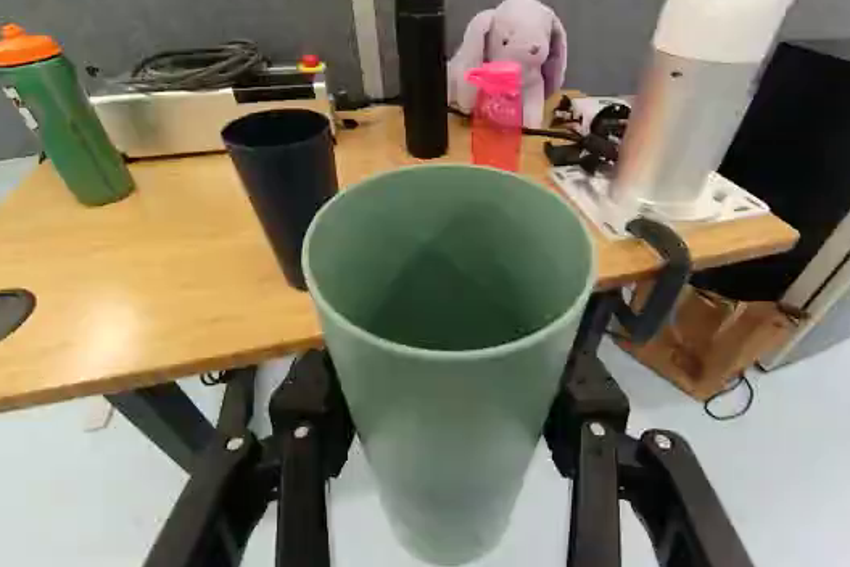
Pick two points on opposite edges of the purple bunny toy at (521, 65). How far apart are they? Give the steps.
Real span ≈ 20.8 cm
Edges: (462, 38), (561, 84)
Apparent span = √((561 - 462)² + (84 - 38)²) = 109 px
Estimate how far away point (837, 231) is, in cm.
87.4
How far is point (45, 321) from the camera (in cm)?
37.8
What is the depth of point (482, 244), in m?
0.134
